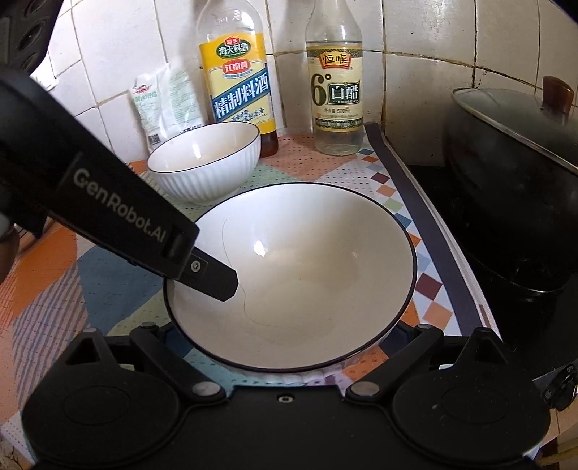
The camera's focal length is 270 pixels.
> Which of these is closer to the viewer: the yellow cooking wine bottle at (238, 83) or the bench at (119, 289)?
the bench
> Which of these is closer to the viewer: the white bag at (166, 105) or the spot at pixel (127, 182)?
the spot at pixel (127, 182)
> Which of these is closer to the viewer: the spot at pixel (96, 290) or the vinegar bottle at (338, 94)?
the spot at pixel (96, 290)
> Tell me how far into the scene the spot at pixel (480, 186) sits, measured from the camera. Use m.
0.189 m
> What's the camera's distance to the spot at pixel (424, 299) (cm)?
16.1 cm
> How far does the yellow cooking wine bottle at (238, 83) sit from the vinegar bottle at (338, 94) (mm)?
112 mm
